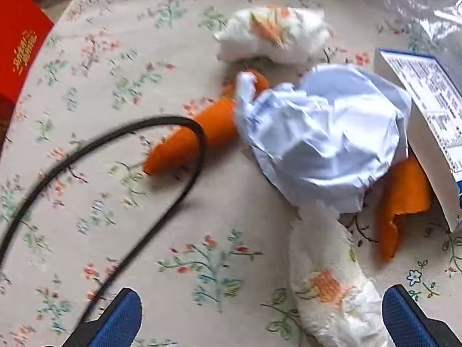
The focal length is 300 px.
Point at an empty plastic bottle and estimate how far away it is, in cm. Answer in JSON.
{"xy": [425, 0], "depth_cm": 14.7}
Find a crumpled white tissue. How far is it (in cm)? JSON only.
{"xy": [337, 305], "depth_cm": 13.6}
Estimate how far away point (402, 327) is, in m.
0.091
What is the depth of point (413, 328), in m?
0.084
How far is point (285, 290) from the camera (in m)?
0.158
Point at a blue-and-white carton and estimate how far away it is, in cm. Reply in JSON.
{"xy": [445, 128], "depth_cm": 13.1}
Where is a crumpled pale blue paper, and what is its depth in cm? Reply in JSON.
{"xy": [327, 138], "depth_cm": 10.3}
